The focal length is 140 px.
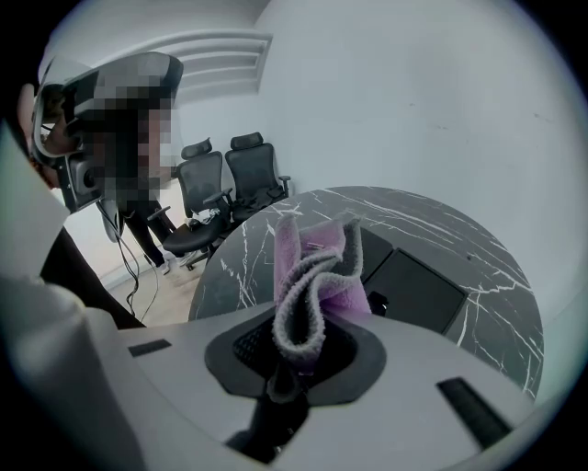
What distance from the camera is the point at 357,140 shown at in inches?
24.27

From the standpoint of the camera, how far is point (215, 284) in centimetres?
21.6

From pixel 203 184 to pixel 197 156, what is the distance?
11.06 inches

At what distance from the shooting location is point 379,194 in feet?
1.58

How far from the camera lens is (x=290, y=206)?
0.46 metres

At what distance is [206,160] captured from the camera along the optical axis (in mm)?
1029

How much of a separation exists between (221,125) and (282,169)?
804 mm

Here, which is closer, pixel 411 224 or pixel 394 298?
pixel 394 298

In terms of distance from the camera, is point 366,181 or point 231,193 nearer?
point 366,181

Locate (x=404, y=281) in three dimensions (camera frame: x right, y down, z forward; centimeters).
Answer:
(8.5, 3.8, 9.1)

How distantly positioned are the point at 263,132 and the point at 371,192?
142.5 centimetres

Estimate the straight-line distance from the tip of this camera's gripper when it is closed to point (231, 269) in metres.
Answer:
0.18

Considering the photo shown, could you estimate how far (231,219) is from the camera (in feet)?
3.68

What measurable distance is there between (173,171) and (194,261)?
3.411 feet

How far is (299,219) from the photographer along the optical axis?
0.38m

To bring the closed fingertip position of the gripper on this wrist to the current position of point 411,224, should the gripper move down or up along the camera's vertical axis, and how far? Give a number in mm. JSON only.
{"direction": "up", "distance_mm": 79}

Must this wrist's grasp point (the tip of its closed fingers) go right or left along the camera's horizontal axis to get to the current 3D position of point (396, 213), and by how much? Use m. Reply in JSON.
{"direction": "right", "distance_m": 0.295}

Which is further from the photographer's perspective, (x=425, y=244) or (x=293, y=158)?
(x=293, y=158)

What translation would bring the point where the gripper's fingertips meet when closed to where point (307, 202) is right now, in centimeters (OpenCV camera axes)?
(4.1, -16.0, 36.4)

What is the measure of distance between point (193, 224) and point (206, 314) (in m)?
1.06

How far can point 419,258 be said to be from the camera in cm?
21.4

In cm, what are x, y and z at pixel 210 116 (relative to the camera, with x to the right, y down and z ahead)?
(-87.2, -118.4, 101.6)

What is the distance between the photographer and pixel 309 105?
73.9cm

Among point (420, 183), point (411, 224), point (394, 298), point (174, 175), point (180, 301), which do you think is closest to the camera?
point (394, 298)

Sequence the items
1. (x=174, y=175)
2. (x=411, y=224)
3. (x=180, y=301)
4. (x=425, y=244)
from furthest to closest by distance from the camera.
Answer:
(x=174, y=175)
(x=180, y=301)
(x=411, y=224)
(x=425, y=244)

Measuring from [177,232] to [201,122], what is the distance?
109.7 cm

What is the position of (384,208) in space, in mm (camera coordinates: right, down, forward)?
(269, -79, 385)
